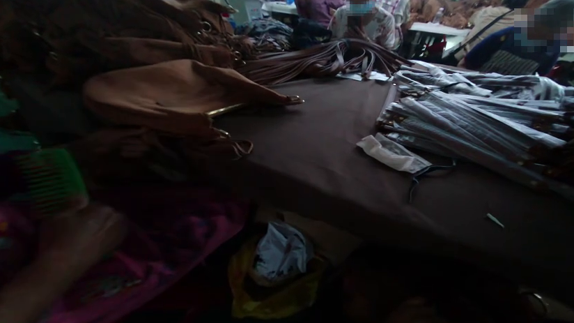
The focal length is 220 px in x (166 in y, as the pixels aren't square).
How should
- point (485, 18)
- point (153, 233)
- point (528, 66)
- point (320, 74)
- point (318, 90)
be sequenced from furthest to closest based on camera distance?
point (485, 18)
point (528, 66)
point (320, 74)
point (318, 90)
point (153, 233)

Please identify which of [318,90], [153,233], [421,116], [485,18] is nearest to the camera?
[421,116]

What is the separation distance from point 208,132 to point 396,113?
419 millimetres

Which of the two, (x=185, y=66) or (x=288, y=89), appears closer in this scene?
(x=185, y=66)

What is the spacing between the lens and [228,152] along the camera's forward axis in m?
0.467

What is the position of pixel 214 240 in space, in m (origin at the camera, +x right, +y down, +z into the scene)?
(-0.169, 0.258, 0.615)

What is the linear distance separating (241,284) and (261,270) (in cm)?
6.7

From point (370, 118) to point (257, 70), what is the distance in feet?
1.541

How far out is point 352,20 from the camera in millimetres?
1113

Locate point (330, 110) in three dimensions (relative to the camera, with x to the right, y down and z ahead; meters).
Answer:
(0.122, -0.187, 0.584)

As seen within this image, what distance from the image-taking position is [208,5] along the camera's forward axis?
33.36 inches

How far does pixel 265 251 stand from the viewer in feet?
2.255

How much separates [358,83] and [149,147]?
62.8cm

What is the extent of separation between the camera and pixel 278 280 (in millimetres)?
695

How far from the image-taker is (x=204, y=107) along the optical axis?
541 mm

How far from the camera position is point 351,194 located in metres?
0.345

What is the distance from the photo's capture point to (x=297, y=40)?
1.057 meters

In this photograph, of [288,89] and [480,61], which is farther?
[480,61]

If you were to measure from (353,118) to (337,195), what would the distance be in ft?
1.030

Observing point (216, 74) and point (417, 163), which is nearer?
point (417, 163)

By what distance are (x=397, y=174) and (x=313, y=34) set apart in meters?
1.052

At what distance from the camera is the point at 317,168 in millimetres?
414

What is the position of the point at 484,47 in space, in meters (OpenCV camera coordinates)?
(1.116, -0.869, 0.976)
